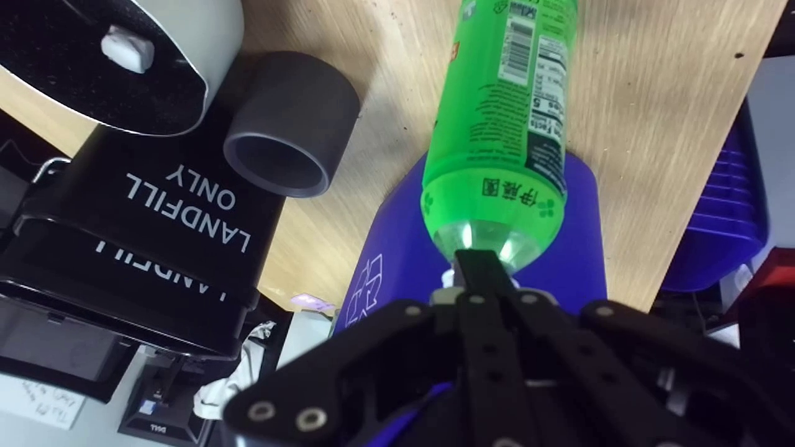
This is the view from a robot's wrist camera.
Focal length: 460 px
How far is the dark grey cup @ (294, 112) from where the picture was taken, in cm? 33.1cm
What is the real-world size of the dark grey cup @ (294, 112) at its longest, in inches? 4.6in
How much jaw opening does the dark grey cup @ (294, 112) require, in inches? 3.3in
